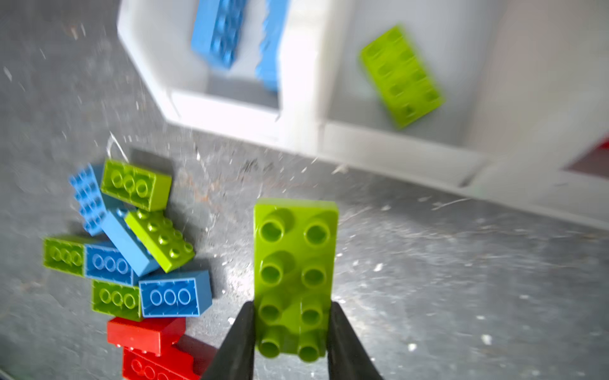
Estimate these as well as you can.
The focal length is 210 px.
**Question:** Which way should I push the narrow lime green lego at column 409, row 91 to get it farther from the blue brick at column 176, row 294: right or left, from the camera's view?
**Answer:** right

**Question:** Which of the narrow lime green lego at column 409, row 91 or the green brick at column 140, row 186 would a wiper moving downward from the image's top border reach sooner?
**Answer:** the narrow lime green lego

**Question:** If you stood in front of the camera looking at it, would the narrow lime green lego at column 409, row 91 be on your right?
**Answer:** no

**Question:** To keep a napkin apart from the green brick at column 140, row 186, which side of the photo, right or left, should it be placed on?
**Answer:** right

